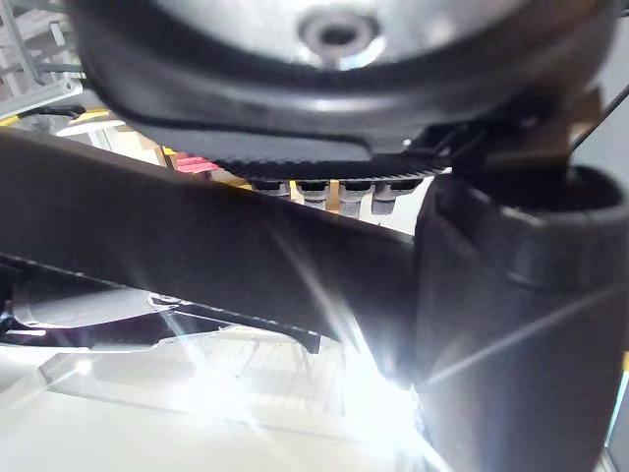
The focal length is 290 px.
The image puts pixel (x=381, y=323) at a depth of 9.9 centimetres.
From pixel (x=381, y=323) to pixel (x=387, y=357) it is 1.1 centimetres.
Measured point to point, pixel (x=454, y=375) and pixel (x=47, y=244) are 14.3 centimetres apart.
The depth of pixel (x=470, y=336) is 6.6 centimetres.
